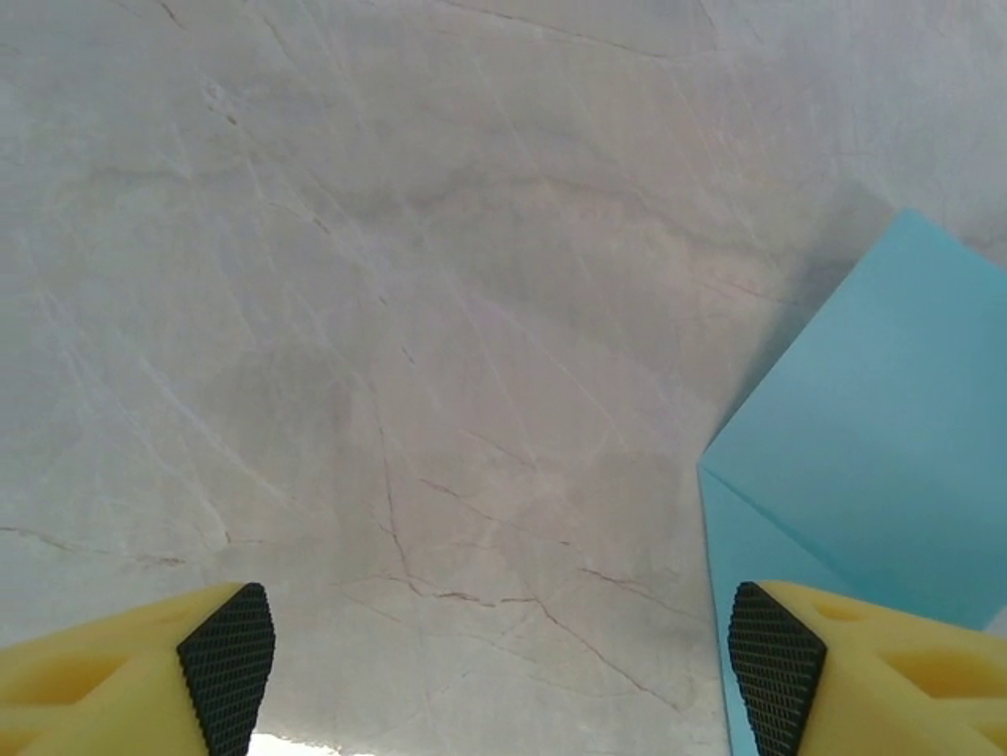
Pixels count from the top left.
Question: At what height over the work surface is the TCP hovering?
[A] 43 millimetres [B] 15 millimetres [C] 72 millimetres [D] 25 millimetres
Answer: [C]

